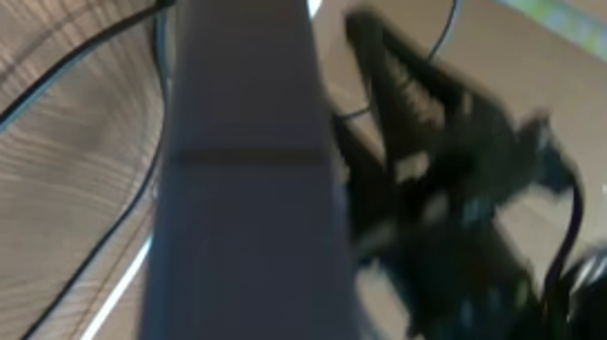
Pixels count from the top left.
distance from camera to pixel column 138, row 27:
35 centimeters.
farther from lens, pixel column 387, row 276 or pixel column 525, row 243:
Pixel column 525, row 243.
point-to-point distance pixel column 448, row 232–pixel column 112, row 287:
34 centimeters.
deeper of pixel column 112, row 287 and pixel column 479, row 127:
Pixel column 112, row 287.
